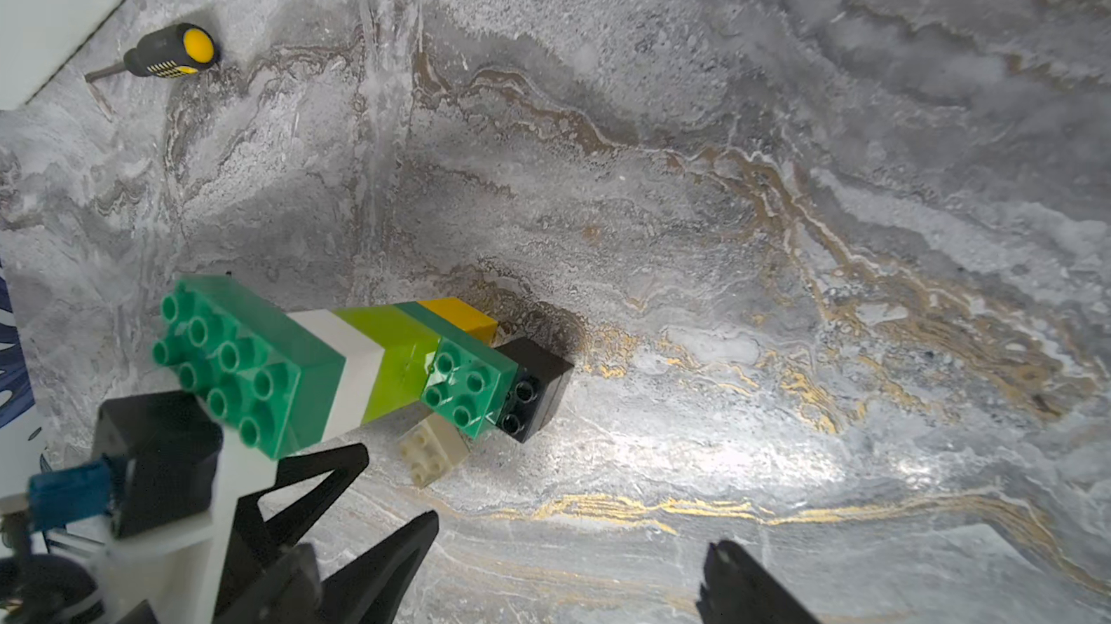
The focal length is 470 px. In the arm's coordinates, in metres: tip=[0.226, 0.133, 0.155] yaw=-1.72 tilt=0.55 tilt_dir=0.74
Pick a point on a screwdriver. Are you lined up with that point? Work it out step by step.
Screwdriver: pixel (176, 51)
Where the gripper would land: (652, 378)
Offset right in the image ≈ -0.306 m
Offset up in the image ≈ 0.173 m
Image right, in the arm's axes = (cos(yaw), sin(yaw)) = (cos(-1.72), sin(-1.72)) = (-0.149, -0.989)
Image up, in the arm's axes = (-sin(yaw), cos(yaw)) = (0.989, -0.149)
Move = offset right * image right + offset up * image up = -0.306 * (-0.149, -0.989) + 0.173 * (0.989, -0.149) = (0.217, 0.277) m
New position = tip + move = (0.226, 0.133) + (0.217, 0.277) = (0.443, 0.410) m
Distance to move = sqrt(0.217^2 + 0.277^2) = 0.352 m
Lined up (within 0.02 m)? 0.352 >= 0.02, so no
